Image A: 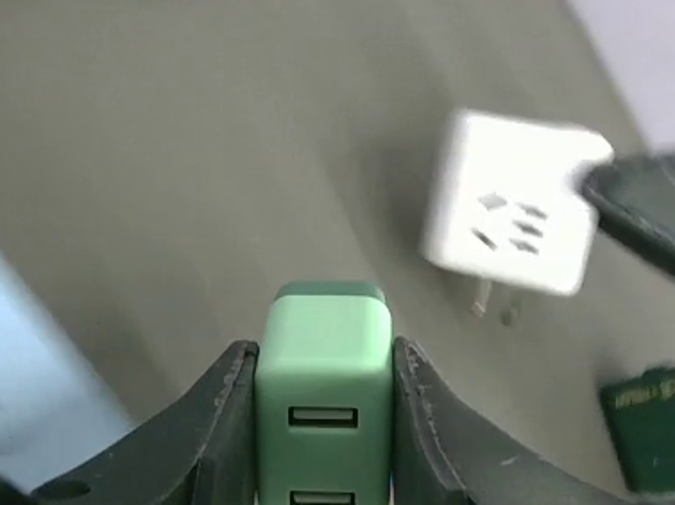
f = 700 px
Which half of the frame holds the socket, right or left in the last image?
right
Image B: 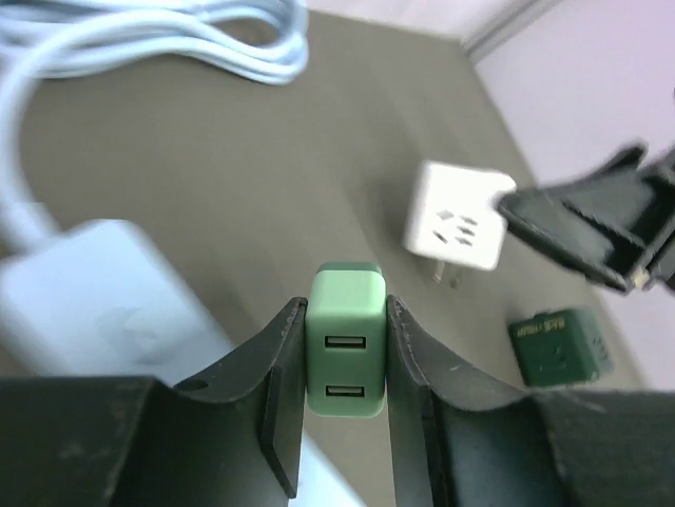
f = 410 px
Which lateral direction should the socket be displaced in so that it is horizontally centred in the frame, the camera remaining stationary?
left
